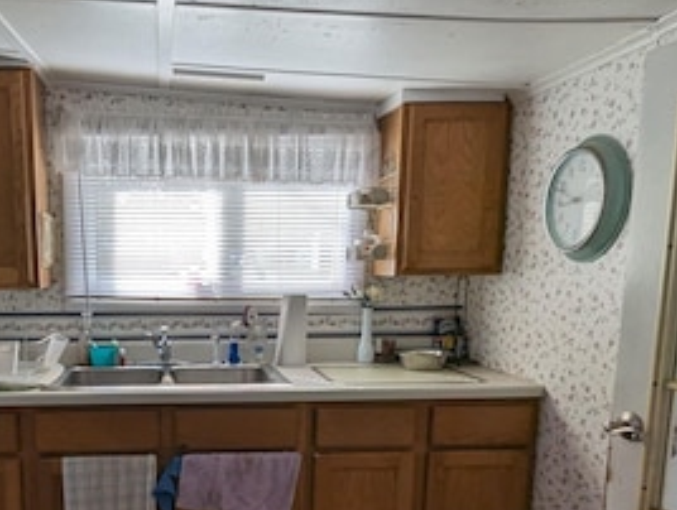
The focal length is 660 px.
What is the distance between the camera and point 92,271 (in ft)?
8.78

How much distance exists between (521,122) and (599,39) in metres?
0.57

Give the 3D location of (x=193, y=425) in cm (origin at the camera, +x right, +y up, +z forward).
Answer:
(-49, -57, 213)

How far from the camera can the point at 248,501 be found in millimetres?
2155

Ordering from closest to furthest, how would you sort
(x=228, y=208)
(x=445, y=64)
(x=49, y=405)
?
1. (x=49, y=405)
2. (x=445, y=64)
3. (x=228, y=208)

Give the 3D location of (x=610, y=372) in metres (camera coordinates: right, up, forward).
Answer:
(0.73, -0.36, 2.14)

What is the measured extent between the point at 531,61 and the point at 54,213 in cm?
178

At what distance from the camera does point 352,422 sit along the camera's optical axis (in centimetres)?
229

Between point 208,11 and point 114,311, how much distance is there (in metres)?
1.35

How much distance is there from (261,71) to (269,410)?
1.18 m

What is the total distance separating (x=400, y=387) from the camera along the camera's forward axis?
232 cm

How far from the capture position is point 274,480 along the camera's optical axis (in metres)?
2.18

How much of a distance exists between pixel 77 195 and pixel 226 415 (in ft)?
3.89

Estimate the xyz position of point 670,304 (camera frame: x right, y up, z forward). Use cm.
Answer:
(72, -14, 178)

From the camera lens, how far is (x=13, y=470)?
1.94 m

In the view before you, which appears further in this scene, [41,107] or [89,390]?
[41,107]

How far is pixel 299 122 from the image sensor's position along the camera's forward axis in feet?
9.64

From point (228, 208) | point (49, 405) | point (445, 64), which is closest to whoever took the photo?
point (49, 405)

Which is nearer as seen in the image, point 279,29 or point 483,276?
point 279,29

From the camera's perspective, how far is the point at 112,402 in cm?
204

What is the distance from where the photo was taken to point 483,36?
84.0 inches

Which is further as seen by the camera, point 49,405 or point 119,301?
point 119,301

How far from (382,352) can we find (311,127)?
3.24 feet
